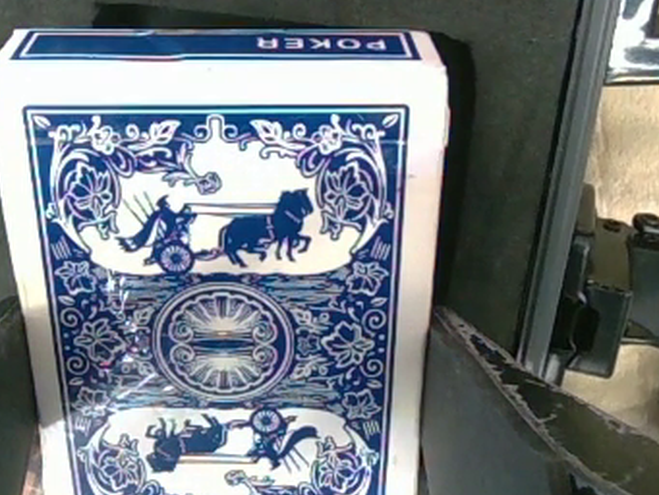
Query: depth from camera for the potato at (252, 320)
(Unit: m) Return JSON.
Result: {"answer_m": null}
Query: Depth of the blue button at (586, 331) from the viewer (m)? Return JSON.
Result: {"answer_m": null}
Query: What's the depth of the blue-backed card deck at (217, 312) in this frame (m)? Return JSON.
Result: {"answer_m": 0.131}
